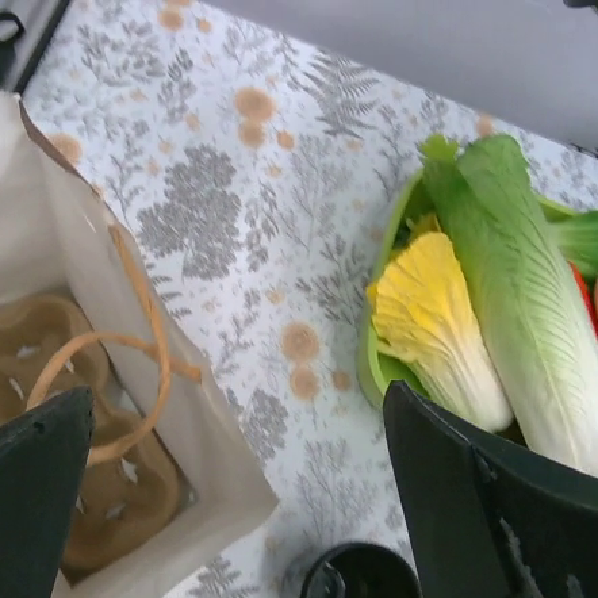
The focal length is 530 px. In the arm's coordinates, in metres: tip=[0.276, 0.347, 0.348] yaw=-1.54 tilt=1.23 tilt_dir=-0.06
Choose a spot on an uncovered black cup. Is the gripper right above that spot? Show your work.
Uncovered black cup: at (353, 595)
Going straight down, the gripper lands at: (150, 477)
Error right in the picture ~ 0.173 m
Error up in the picture ~ -0.090 m
Picture right, in the arm's axes = (cos(yaw), sin(yaw)) = (cos(-1.54), sin(-1.54)) = (0.031, -1.000)
Picture up, in the arm's axes = (-sin(yaw), cos(yaw)) = (1.000, 0.031)
Move = error right * picture right + error up * picture up = 0.173 * (0.031, -1.000) + (-0.090) * (1.000, 0.031) = (-0.085, -0.176) m
New position = tip + move = (0.276, 0.347) + (-0.085, -0.176) = (0.191, 0.171) m
Distance to move = sqrt((-0.085)**2 + (-0.176)**2) = 0.195 m
Lined up (within 0.02 m)? 0.195 >= 0.02, so no
